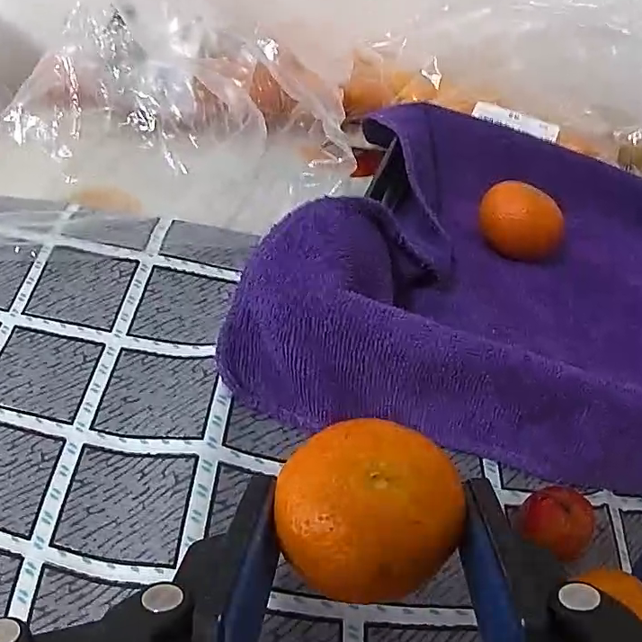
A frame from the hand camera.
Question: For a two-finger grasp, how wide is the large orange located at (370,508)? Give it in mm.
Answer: 37 mm.

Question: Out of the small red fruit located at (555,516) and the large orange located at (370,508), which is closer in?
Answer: The large orange.

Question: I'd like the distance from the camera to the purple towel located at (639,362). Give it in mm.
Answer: 215 mm.

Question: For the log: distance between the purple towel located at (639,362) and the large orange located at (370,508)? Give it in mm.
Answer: 166 mm.

